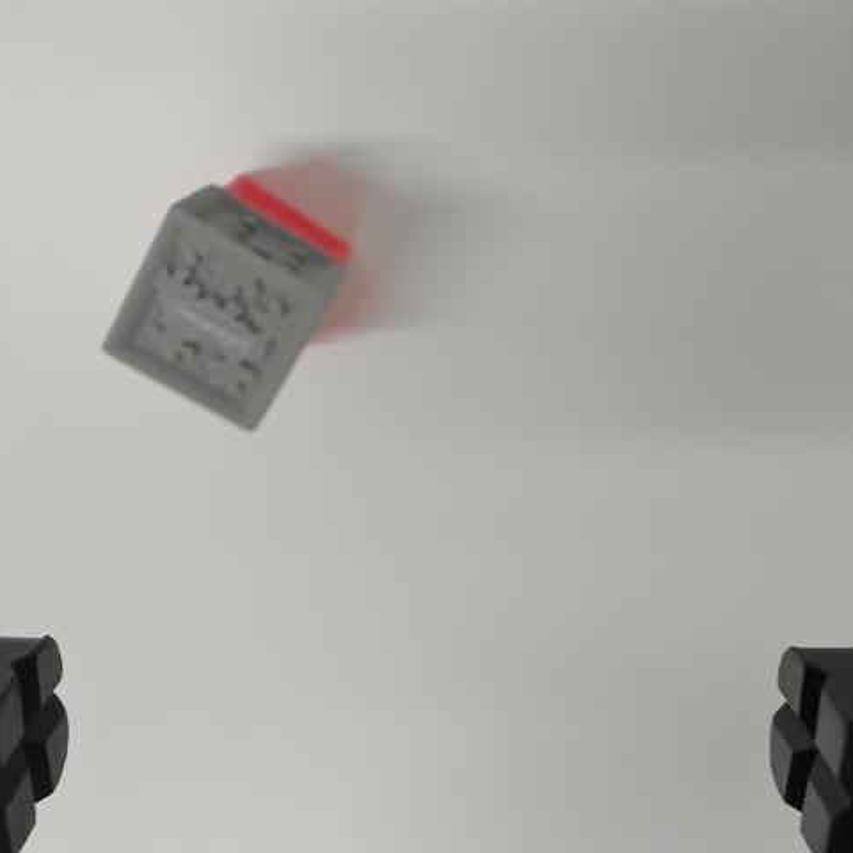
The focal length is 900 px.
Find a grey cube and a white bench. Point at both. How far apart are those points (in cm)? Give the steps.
Grey cube: at (224, 306), depth ≈ 28.7 cm
White bench: at (654, 354), depth ≈ 39.8 cm
Gap in the image plane ≈ 16.4 cm
Depth gap = 39.8 - 28.7 = 11.1 cm
Distance = sqrt(gap in the image plane^2 + depth gap^2) = sqrt(16.4^2 + 11.1^2) = 19.8 cm
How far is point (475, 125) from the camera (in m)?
0.36
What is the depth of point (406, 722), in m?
0.47
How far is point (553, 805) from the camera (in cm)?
49.2
